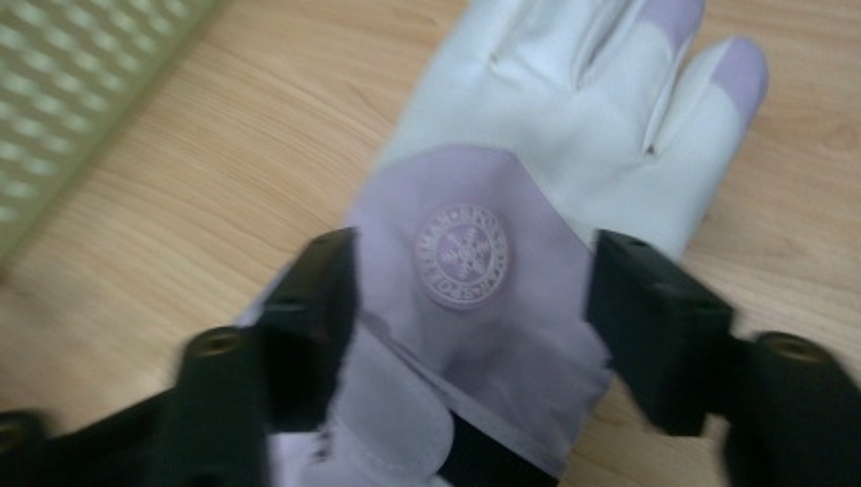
Query: Before I pick it up, is the round snowflake badge wider than 0.0094 m?
(a) Yes
(b) No
Result: a
Query: Depth estimate for the round snowflake badge, please.
(a) 0.56 m
(b) 0.32 m
(c) 0.18 m
(d) 0.10 m
Result: d
Query: Give me the range from the camera to the glove.
(a) 0.18 m
(b) 0.07 m
(c) 0.11 m
Result: c
Query: Could you work out the distance between the round snowflake badge near (x=461, y=244) and the glove near (x=557, y=143)? Round it.
Result: 0.04 m
